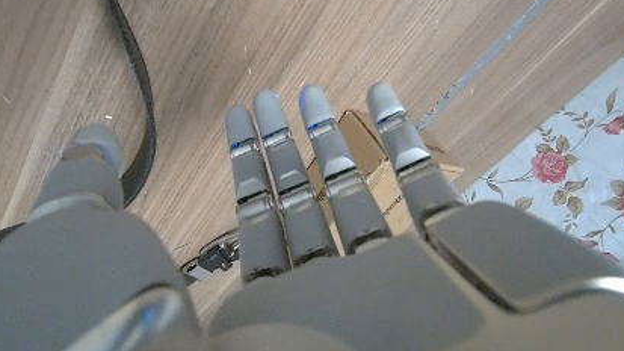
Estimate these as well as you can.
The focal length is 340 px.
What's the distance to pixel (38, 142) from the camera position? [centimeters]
22.1

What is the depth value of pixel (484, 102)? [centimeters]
46.1

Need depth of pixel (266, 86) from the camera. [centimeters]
28.3

